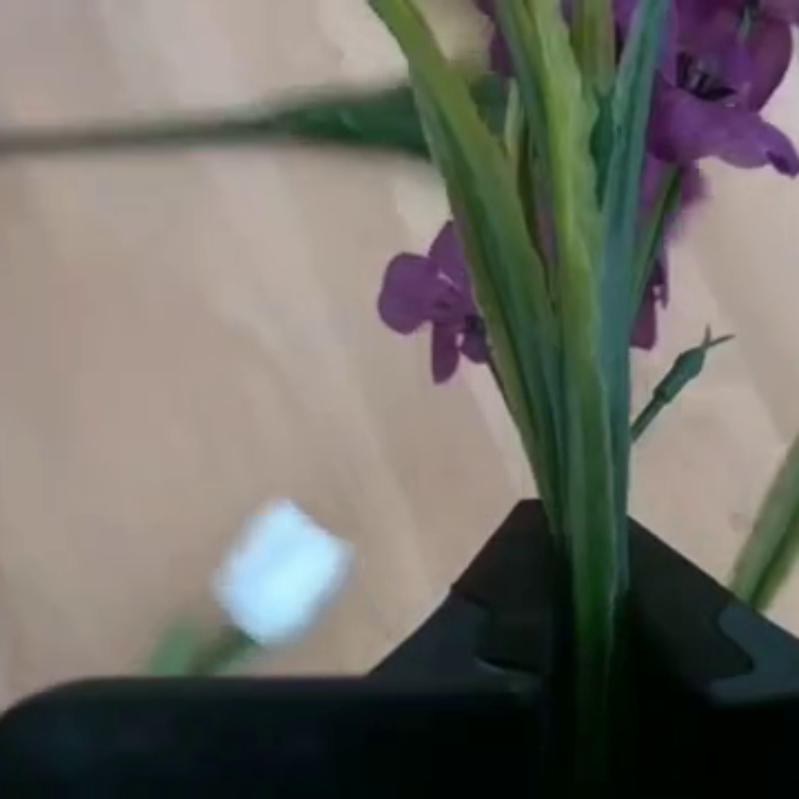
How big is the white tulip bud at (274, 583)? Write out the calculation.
Real size ≈ 4.2 cm
Edges: (240, 630), (316, 526)
Apparent size = √((316 - 240)² + (630 - 526)²) = 129 px
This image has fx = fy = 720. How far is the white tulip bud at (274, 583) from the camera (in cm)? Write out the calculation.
Depth = focal length × real size / apparent size = 720 × 4.2 / 129 = 23.4 cm
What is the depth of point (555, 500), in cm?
9.3
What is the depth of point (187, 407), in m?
0.276
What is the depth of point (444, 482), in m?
0.301
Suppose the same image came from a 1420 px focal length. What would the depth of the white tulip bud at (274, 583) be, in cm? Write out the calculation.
Depth = focal length × real size / apparent size = 1420 × 4.2 / 129 = 46.2 cm
